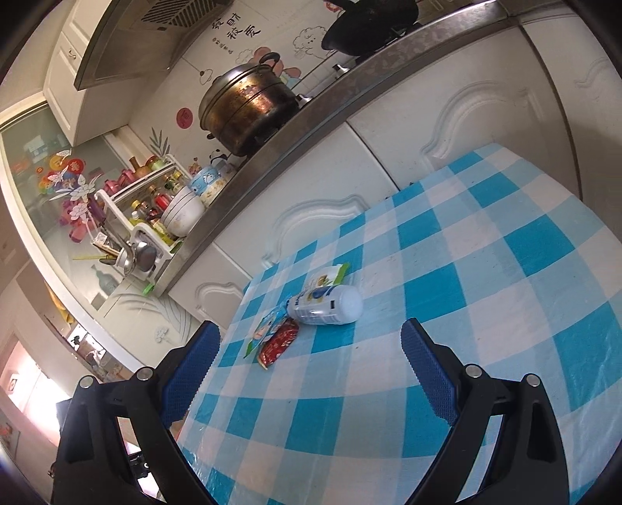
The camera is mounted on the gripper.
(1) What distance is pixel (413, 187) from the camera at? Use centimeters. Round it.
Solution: 37 centimeters
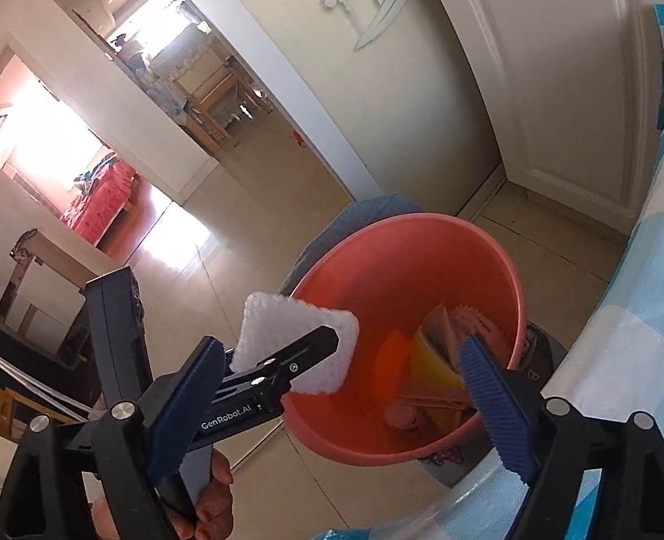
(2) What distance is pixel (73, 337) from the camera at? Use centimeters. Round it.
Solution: 215 centimeters
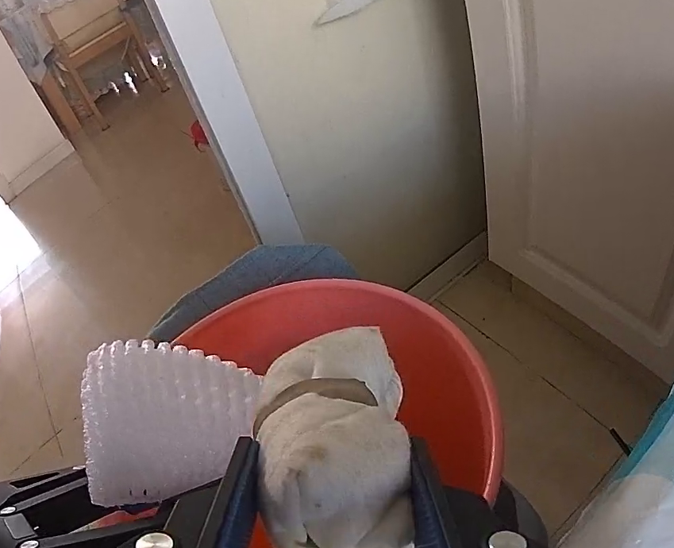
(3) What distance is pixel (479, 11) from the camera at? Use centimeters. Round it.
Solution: 50 centimeters
